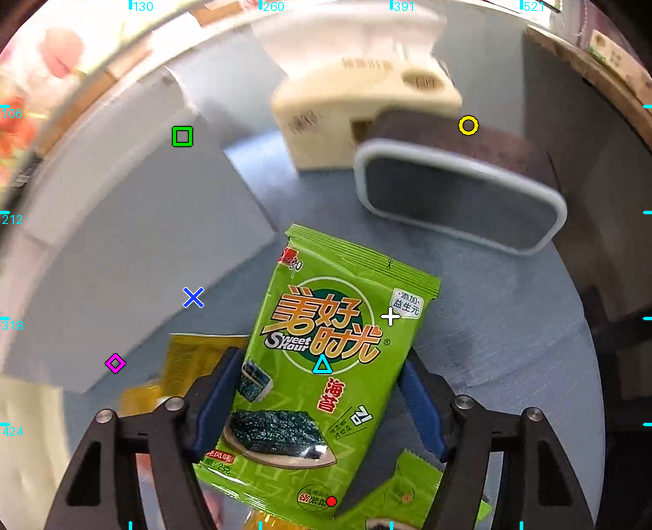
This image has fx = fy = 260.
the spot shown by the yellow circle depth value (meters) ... 0.150
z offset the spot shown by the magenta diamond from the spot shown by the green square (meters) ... 0.087
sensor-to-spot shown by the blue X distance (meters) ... 0.206
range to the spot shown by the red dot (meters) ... 0.082
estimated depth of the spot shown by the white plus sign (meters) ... 0.107
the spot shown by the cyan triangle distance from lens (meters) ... 0.101
